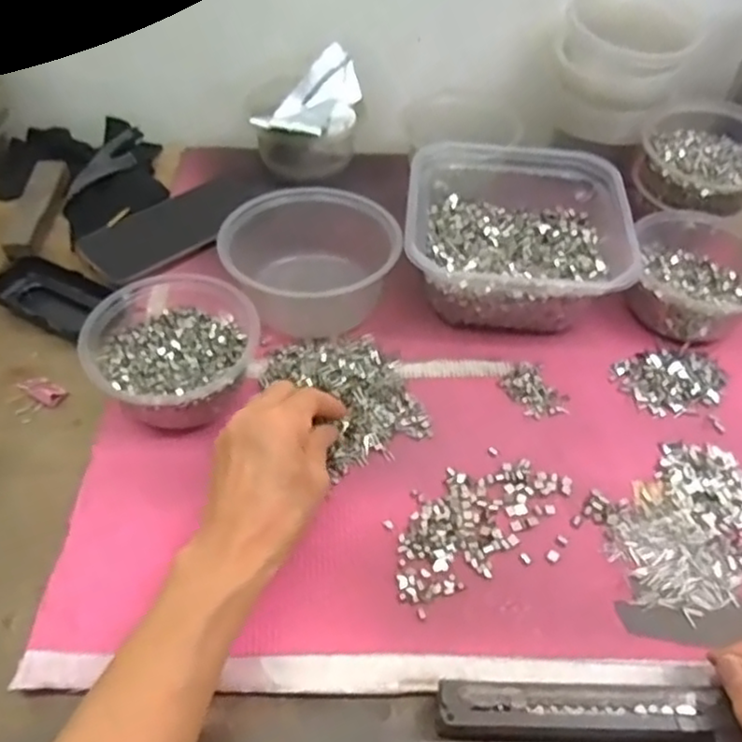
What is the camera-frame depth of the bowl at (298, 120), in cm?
65.0
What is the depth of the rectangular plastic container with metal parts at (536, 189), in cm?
57.0
